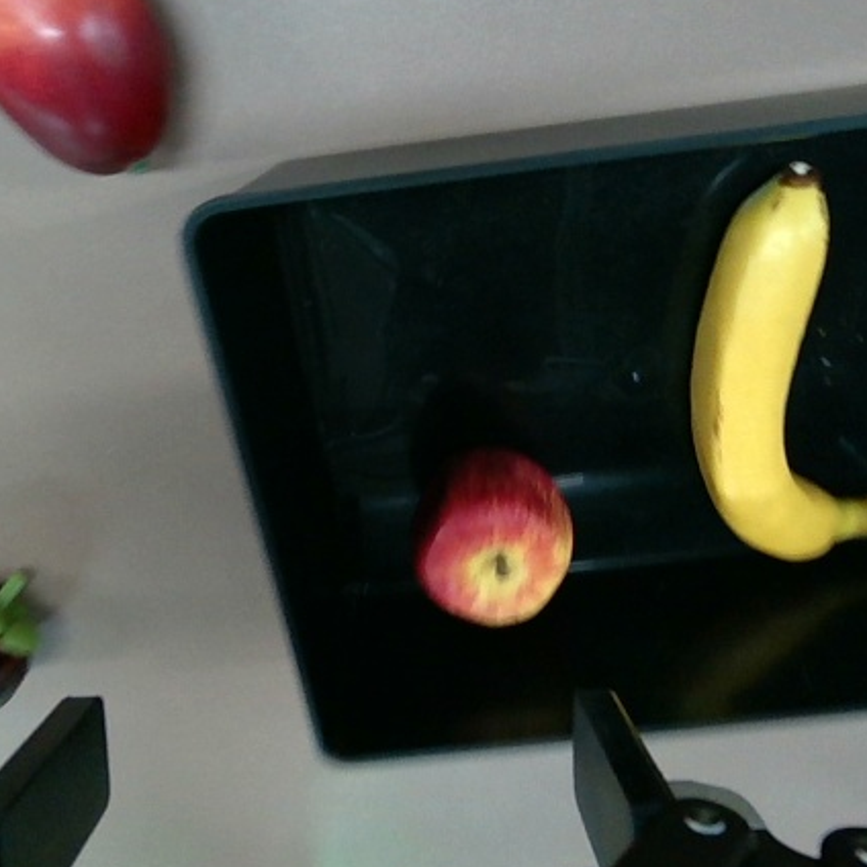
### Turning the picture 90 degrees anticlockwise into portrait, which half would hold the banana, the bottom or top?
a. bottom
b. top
b

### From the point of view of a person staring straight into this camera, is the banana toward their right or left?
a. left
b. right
a

